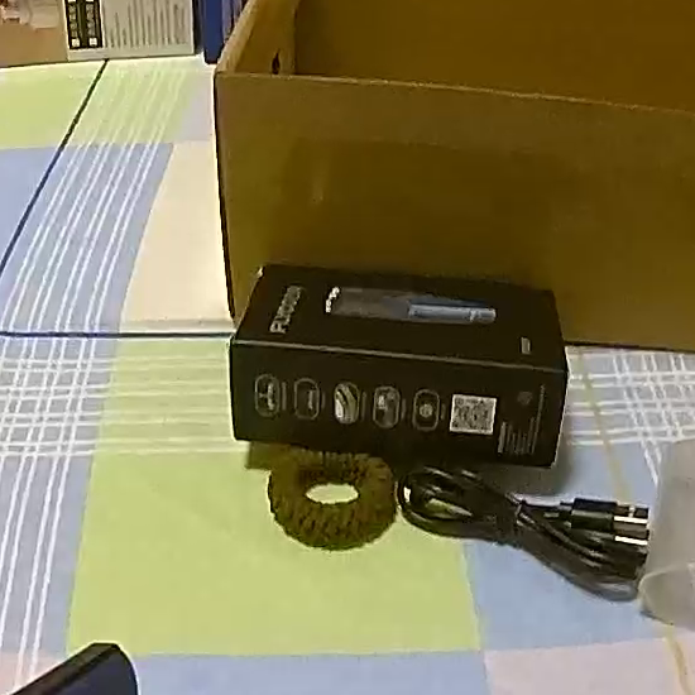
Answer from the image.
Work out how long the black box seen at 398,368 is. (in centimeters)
I'd guess 12.5 cm.
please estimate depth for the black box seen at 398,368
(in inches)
13.7 in or so.
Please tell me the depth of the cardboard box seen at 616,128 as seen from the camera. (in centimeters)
I'd estimate 35.4 cm.
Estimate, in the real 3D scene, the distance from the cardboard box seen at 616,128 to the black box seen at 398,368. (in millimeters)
About 127 mm apart.
